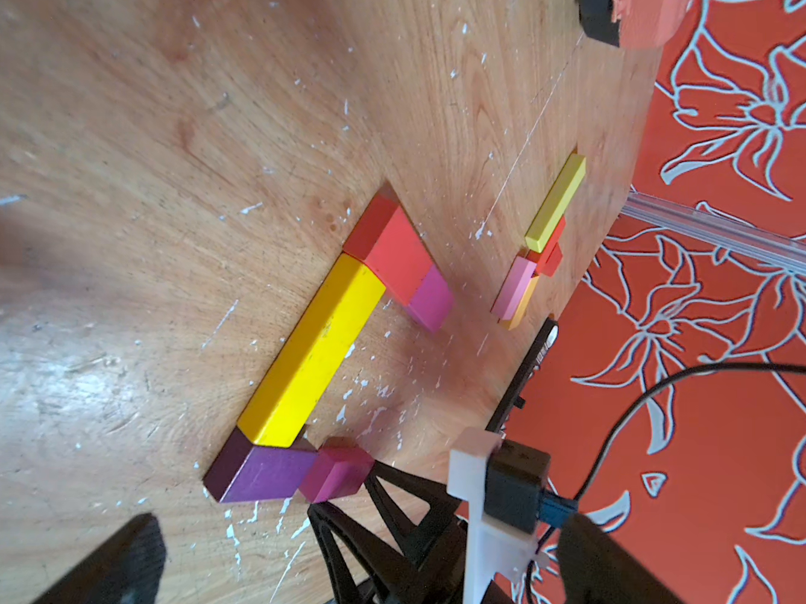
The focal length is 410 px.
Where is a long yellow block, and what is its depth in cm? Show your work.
Pixel: (309, 359)
Endpoints: (256, 444), (366, 267)
Span in pixels = sqrt((366 - 256)^2 + (444 - 267)^2) = 208 px
True span ≈ 8.9 cm
Distance from the camera = focal length * true span / span in pixels = 410 * 8.9 / 208 = 17.5 cm
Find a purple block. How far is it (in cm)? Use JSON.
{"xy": [252, 473], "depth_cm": 18.5}
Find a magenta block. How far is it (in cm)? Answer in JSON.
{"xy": [341, 468], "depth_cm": 26.5}
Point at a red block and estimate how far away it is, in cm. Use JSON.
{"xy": [385, 244], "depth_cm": 18.9}
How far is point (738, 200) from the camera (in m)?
0.68
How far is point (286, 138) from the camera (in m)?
0.14
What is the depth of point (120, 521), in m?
0.16
